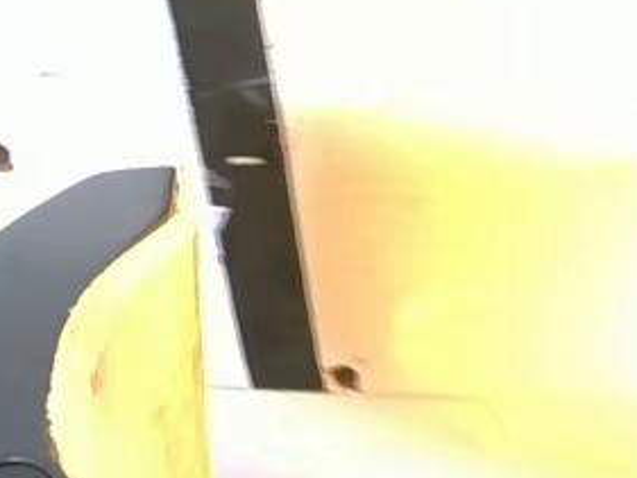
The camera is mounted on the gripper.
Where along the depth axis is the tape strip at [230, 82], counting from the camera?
19.1 cm.
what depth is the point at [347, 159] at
19.7 cm.
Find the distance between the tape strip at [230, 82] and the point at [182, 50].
1.2 cm.
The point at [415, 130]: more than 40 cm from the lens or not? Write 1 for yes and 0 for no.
0
